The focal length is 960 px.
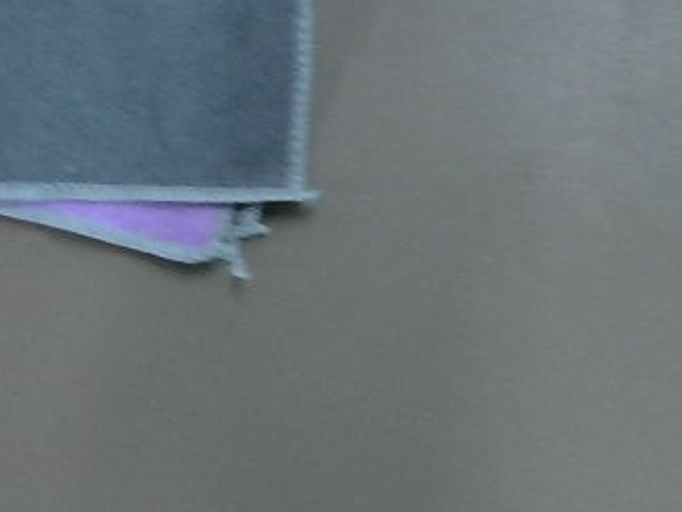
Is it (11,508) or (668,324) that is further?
(11,508)

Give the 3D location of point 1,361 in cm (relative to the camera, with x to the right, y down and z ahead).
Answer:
(-12.0, 3.7, 34.8)

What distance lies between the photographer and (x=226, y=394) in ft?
1.102

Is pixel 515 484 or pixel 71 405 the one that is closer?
pixel 515 484

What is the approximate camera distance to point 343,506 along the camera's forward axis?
0.327 metres

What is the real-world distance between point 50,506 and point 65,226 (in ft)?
0.320

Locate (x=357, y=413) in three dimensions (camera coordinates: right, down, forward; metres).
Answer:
(0.006, 0.054, 0.329)

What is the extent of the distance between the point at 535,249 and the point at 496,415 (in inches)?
2.30

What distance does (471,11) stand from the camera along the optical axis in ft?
1.113

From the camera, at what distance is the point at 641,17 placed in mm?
331

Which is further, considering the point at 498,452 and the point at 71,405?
the point at 71,405

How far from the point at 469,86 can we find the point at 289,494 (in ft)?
0.509

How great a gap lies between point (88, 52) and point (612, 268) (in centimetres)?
20.1

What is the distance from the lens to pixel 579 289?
1.063 feet

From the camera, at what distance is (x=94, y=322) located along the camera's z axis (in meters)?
0.345

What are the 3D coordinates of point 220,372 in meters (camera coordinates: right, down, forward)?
(-0.042, 0.040, 0.337)

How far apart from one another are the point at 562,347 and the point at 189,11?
0.585 ft

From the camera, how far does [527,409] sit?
0.322m

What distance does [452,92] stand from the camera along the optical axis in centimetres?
33.7

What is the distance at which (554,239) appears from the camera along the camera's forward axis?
1.072 feet

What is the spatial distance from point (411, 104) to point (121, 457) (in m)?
0.159
